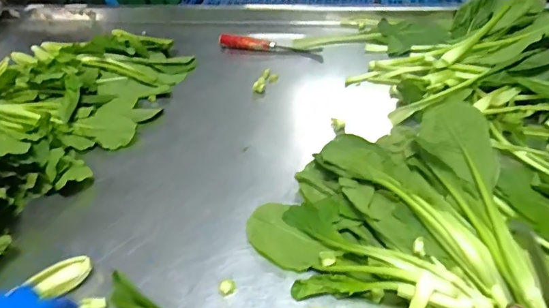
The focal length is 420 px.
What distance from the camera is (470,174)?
56.7 centimetres

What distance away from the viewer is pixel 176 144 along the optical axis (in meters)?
0.743

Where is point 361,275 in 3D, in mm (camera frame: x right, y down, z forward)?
(108, 152, 529)

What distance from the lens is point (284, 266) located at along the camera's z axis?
575 millimetres

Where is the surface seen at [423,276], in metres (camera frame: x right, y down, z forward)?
(0.166, 0.136, 0.471)

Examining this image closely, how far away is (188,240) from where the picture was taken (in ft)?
2.100

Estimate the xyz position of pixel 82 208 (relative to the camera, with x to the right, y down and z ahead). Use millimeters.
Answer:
(-323, 91, 714)

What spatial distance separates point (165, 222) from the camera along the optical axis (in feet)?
2.155

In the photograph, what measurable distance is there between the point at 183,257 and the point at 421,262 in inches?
13.08

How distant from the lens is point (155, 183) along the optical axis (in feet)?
2.269

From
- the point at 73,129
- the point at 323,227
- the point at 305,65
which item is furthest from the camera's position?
the point at 305,65

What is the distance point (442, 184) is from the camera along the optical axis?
584 mm

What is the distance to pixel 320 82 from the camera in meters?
0.834

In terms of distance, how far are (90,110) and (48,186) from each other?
193mm

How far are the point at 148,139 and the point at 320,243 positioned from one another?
379 mm

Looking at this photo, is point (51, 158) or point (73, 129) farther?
point (73, 129)

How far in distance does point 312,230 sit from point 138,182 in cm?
30.2

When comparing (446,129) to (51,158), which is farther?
(51,158)

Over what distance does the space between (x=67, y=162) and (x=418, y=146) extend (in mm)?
583

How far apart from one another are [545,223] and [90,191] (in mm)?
686

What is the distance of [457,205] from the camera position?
0.558 m

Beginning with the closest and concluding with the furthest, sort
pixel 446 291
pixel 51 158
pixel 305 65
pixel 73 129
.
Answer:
pixel 446 291 → pixel 51 158 → pixel 73 129 → pixel 305 65
